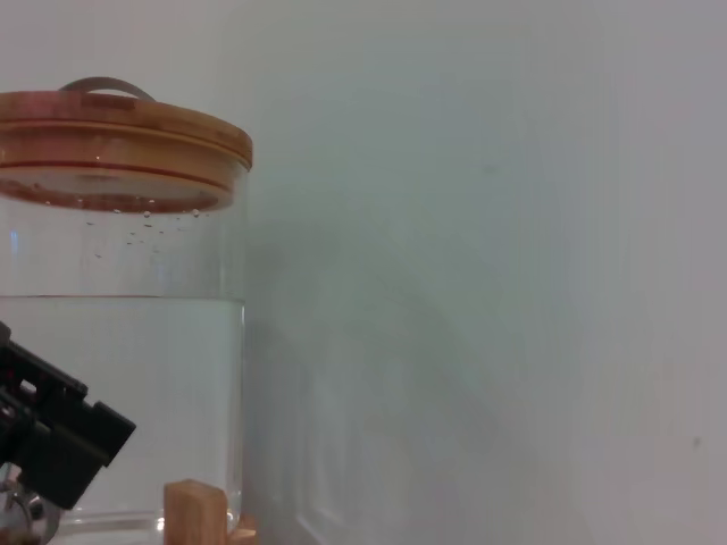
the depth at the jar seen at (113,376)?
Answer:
around 33.1cm
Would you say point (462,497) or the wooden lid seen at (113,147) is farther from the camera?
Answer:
point (462,497)
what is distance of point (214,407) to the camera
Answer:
around 36.0cm
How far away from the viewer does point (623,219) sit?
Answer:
around 37.6cm
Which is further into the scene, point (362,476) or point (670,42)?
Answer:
point (362,476)
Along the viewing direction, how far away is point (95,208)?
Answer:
around 34.3cm
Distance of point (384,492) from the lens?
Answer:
around 43.3cm
